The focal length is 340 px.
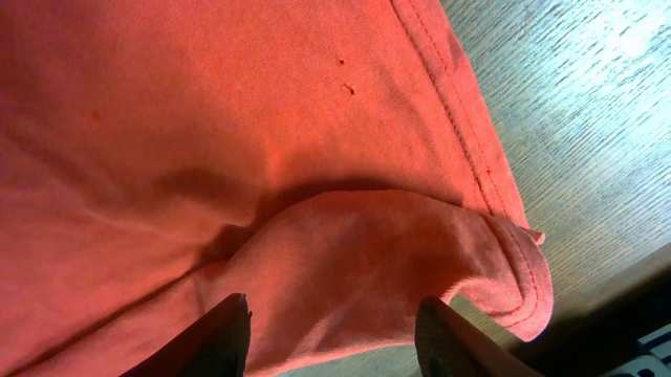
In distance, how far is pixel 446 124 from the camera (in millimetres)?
144

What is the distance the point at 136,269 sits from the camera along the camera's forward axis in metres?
0.185

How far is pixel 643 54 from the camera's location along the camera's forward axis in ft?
0.432

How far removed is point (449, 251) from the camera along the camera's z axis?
11.1cm

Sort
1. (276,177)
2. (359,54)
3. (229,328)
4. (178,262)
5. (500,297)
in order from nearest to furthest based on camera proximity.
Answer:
(229,328) → (500,297) → (359,54) → (276,177) → (178,262)

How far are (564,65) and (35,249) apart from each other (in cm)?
26.8

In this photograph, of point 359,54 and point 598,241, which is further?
point 598,241

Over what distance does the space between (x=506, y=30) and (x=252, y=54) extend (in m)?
0.098

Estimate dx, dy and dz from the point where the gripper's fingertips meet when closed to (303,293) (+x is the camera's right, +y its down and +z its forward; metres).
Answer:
(-0.012, 0.011, 0.051)

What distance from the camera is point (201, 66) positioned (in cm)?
13.5

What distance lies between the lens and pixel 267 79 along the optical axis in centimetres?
13.7

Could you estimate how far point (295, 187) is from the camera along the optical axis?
160 millimetres

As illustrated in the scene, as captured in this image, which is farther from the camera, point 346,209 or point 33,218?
point 33,218

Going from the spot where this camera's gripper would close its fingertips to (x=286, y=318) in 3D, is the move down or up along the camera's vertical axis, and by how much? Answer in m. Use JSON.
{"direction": "down", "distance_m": 0.024}

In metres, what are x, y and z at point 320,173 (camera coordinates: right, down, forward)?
(-0.006, -0.006, 0.156)

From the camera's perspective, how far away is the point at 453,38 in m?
0.127

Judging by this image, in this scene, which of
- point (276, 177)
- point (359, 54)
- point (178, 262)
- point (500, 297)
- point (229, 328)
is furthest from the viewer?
point (178, 262)

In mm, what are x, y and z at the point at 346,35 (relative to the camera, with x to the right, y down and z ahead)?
(5, -58, 128)

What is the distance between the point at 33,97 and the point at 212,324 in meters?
0.138

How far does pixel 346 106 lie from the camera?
14.2 centimetres

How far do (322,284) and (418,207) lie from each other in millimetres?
50

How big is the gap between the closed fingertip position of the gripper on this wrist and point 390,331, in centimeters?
3.3

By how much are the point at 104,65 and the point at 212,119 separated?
0.046m

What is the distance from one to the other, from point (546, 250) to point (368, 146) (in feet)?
0.374

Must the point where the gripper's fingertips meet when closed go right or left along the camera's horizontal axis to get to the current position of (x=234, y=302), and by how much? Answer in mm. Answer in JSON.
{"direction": "left", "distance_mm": 25}

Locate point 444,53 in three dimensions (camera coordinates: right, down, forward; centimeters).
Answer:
(4.3, -5.1, 13.0)

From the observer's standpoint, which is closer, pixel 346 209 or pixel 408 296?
pixel 408 296
